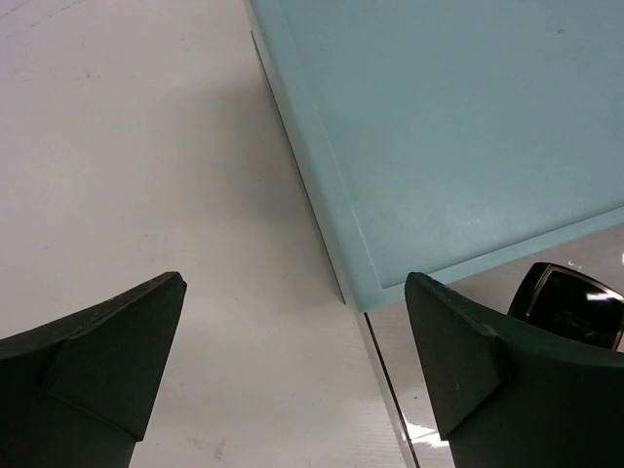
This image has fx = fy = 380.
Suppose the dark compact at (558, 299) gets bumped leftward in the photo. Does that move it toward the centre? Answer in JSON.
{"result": "yes"}
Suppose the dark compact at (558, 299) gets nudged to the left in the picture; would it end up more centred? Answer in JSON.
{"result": "yes"}
